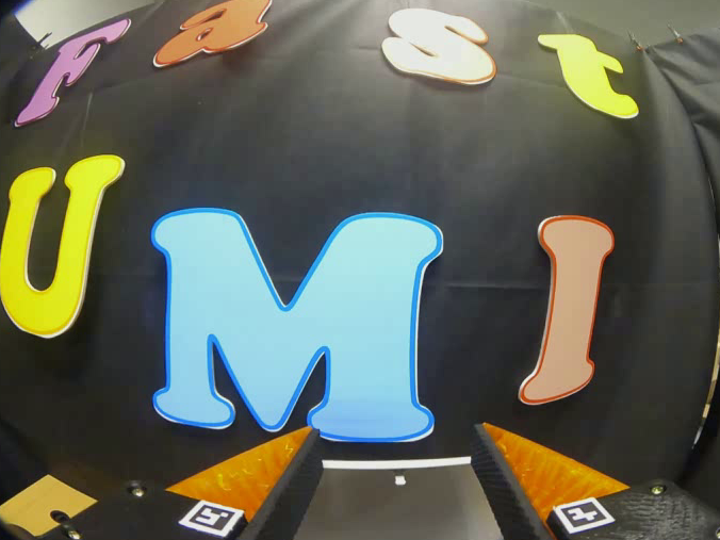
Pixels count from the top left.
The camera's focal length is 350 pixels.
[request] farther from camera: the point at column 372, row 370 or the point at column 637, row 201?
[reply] the point at column 637, row 201
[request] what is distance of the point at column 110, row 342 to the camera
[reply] 0.346 metres
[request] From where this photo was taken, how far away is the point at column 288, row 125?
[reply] 0.384 metres
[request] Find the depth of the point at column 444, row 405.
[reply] 0.361 metres
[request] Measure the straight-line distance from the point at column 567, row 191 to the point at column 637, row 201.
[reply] 0.170 metres
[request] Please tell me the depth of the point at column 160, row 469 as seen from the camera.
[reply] 0.340 metres
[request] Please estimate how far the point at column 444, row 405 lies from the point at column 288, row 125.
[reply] 0.435 metres
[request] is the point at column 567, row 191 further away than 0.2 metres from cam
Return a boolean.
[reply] true
